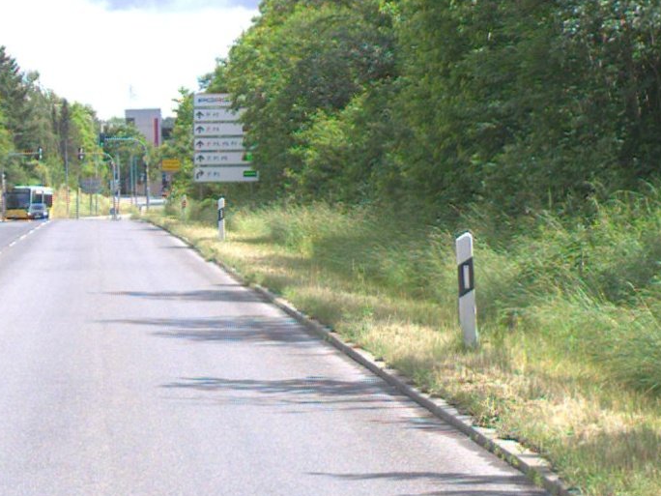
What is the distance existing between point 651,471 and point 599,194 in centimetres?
3218

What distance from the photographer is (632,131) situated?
48.4m

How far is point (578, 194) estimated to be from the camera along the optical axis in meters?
47.8

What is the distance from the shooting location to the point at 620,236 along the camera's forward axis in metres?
38.9

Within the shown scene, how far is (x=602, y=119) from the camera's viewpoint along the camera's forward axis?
159 ft

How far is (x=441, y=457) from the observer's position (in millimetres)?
18500

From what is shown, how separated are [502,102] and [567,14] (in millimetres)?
4380

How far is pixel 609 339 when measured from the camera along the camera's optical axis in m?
28.1

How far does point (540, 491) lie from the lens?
16519 mm

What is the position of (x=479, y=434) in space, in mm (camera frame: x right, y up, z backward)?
(900, -1122, -20103)

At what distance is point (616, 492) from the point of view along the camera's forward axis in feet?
50.5

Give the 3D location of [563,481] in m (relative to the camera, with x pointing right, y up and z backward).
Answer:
(1.17, -1.15, -16.64)

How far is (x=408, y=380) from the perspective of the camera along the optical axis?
25.8 metres

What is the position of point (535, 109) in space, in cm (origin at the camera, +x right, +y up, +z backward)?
(300, 201, -4864)
